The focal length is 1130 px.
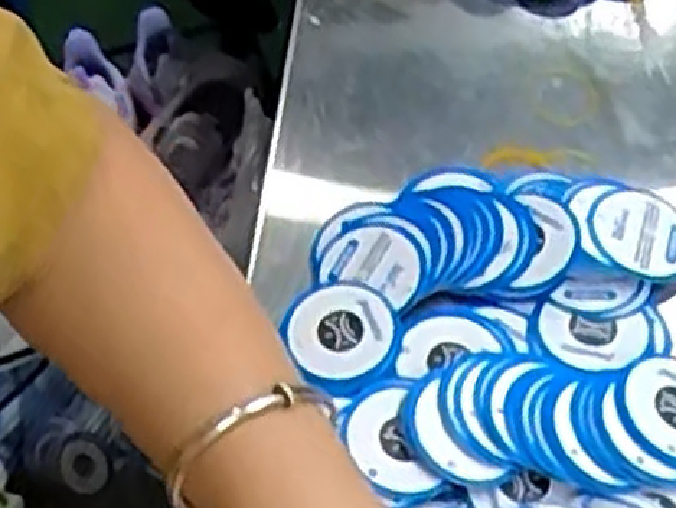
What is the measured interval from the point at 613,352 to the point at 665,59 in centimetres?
18.6

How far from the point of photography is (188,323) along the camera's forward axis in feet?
1.21

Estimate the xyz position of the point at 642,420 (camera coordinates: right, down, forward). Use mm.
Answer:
(119, 65, 451)

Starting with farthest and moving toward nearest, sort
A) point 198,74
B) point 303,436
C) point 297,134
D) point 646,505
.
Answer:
point 198,74
point 297,134
point 646,505
point 303,436

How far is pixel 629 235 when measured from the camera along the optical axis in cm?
49.9

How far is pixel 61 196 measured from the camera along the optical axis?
1.222ft

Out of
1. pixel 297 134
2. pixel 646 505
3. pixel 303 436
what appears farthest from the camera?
pixel 297 134

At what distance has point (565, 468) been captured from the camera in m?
0.44

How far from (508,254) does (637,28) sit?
173mm

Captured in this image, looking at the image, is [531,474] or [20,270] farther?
[531,474]

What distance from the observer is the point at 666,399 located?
0.46 meters

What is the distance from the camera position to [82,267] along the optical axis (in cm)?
38.1

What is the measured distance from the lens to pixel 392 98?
0.57 m

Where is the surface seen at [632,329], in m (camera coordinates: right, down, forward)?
(0.123, 0.032, 0.483)

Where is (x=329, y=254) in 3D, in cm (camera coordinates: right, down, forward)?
(-0.4, 0.0, 50.2)

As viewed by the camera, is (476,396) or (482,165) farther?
(482,165)

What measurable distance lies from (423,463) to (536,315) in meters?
0.09

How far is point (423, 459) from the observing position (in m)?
0.44

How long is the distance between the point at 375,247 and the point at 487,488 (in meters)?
0.12

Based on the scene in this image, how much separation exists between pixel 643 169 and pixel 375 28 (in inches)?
6.10

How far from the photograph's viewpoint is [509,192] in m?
0.51

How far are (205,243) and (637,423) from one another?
0.610 feet

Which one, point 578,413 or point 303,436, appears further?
point 578,413
